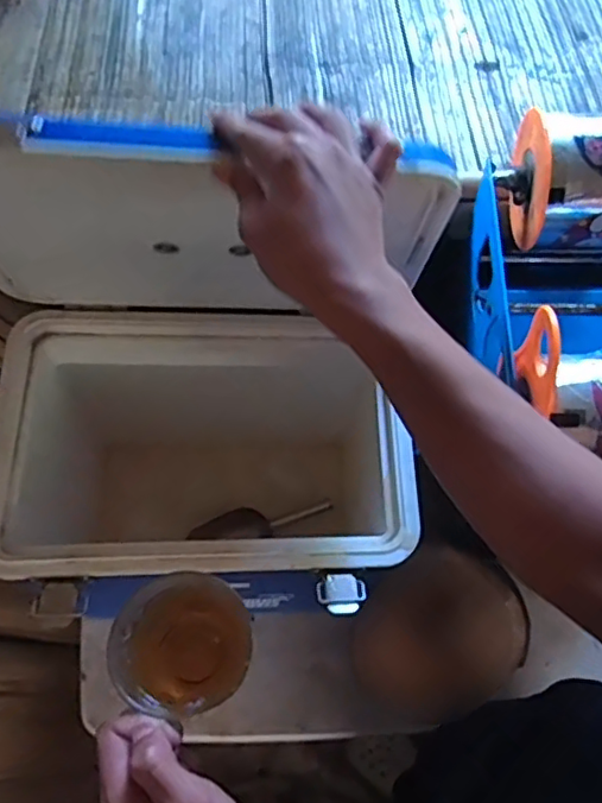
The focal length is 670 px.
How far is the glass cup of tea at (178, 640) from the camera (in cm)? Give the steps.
Opposite edges: (176, 573), (176, 726)
Real size ~ 9.5 cm
Size in the image = 726 - 573 = 153 px
Depth = focal length * real size / size in the image = 670 * 9.5 / 153 = 41.6 cm
